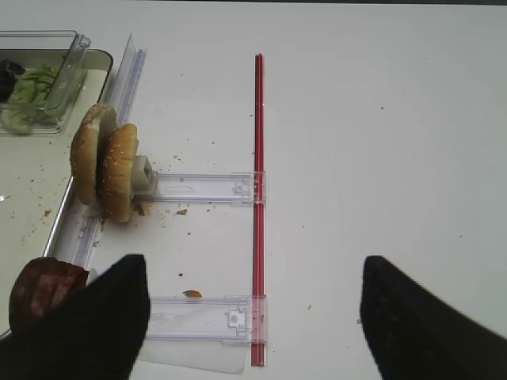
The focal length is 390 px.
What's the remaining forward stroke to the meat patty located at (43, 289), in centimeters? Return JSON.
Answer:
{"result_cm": 13.5}
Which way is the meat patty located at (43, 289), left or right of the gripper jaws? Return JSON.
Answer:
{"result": "left"}
